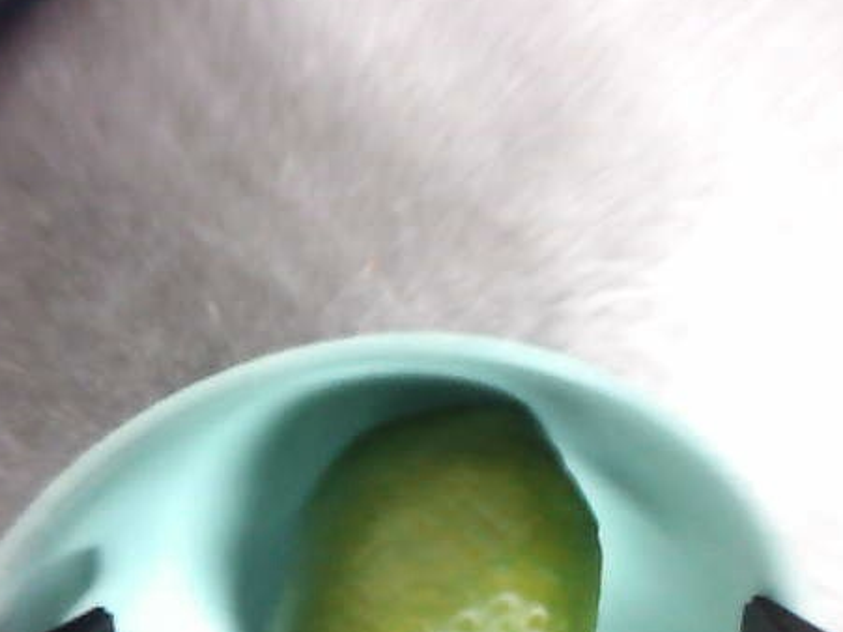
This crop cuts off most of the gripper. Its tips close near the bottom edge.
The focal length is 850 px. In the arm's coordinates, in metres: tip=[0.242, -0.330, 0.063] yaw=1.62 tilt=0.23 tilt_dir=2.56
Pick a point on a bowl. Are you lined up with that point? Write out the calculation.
Bowl: pixel (163, 528)
Spot straight below the gripper: (439, 625)
Gap right in the image ≈ -0.045 m
Gap up in the image ≈ 0.004 m
Image right, in the arm's axes = (cos(yaw), sin(yaw)) = (cos(1.62), sin(1.62)) = (-0.049, 0.999)
Image up, in the arm's axes = (-sin(yaw), cos(yaw)) = (-0.999, -0.049)
Move = gap right × image right + gap up × image up = -0.045 × (-0.049, 0.999) + 0.004 × (-0.999, -0.049) = (-0.002, -0.045) m
Goal = tip + move = (0.242, -0.330) + (-0.002, -0.045) = (0.240, -0.375) m
Length of the move = √((-0.002)² + (-0.045)²) = 0.045 m
Lined up (within 0.02 m)? 0.045 ≥ 0.02, so no
